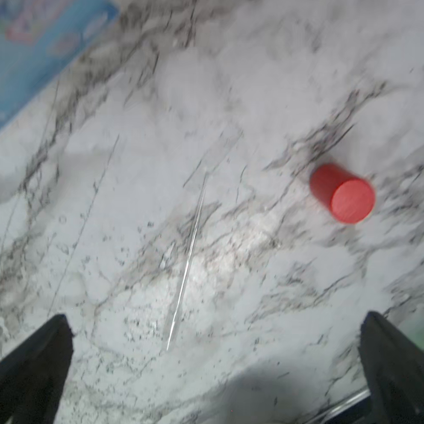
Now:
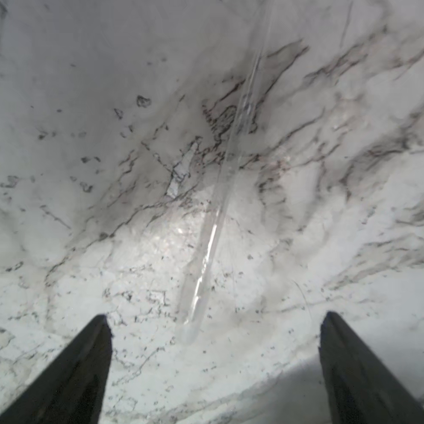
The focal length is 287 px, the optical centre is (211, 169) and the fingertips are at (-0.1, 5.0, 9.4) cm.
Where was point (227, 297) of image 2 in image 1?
[191, 325]
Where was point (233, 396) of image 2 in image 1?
[198, 397]
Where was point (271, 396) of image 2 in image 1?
[223, 399]
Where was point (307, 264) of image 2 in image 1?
[234, 306]
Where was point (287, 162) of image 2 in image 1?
[217, 252]
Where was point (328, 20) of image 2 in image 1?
[229, 194]
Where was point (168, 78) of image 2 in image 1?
[161, 215]
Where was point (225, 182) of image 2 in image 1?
[188, 261]
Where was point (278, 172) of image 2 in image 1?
[213, 257]
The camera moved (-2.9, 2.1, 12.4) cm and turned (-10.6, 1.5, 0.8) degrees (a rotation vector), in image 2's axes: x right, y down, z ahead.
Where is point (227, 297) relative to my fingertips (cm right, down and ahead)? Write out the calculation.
Same point in image 1: (191, 325)
Lens distortion: small
Corrected for the turn = (191, 325) rotated by (10.6, -1.5, -0.8) degrees = (187, 262)
Disparity in x = 187 - 227 = -40 px
Pixels from centre = 187 - 211 = -24 px
Depth = (focal length * move right - pixels from centre * move ahead) / disparity = (287 * (-2.9) - (-24) * 12.4) / (-40) = (-832.3 - (-297.6)) / (-40) = -534.7 / (-40) = 13.4 cm
Right of the camera: about 0.7 cm
Down from the camera: about 5.5 cm
From the fingertips = (right, down, depth) - fingertips = (0.7, 5.5, 13.4) - (-0.1, 5.0, 9.4) = (0.8, 0.5, 4.0) cm
Between the fingers? no
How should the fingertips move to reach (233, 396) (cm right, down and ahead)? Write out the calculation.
Same point in image 1: (198, 397)
Lens distortion: small
Corrected for the turn = (198, 397) rotated by (10.6, -1.5, -0.8) degrees = (195, 321)
Disparity in y = 321 - 396 = -75 px
Pixels from centre = 321 - 169 = 152 px
Depth = (focal length * move down - pixels from centre * move ahead) / disparity = (287 * 2.1 - 152 * 12.4) / (-75) = (602.7 - 1884.8) / (-75) = -1282.1 / (-75) = 17.1 cm
Right of the camera: about 1.3 cm
Down from the camera: about 12.7 cm
From the fingertips = (right, down, depth) - fingertips = (1.3, 12.7, 17.1) - (-0.1, 5.0, 9.4) = (1.4, 7.7, 7.7) cm
Between the fingers? no
